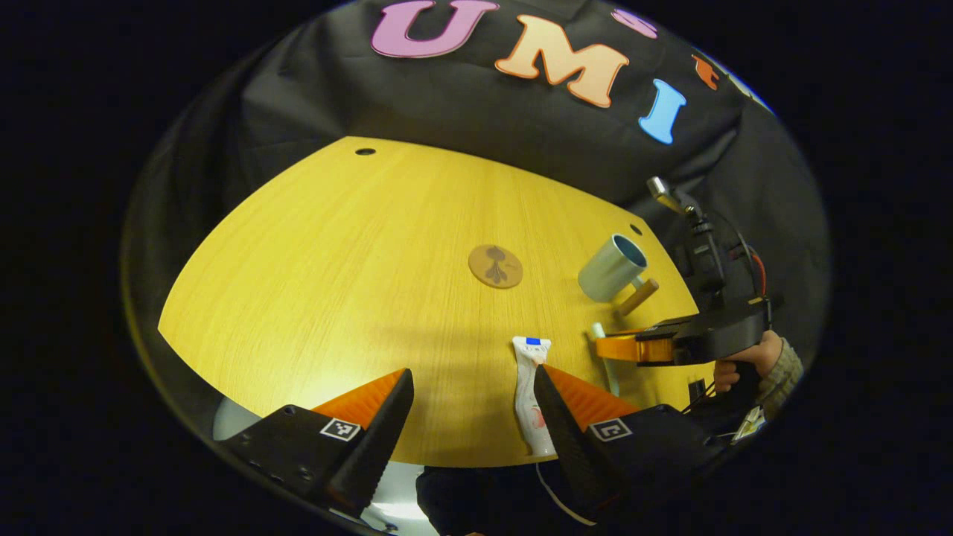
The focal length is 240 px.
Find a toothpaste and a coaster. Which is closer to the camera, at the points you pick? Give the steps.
Toothpaste: at (531, 347), depth ~ 24.0 cm
Coaster: at (494, 263), depth ~ 34.5 cm
Compare the depths: 24.0 < 34.5
Answer: toothpaste
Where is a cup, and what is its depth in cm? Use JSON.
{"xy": [616, 265], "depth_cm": 29.7}
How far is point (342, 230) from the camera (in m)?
0.30
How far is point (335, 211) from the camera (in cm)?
32.4
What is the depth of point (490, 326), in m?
0.27
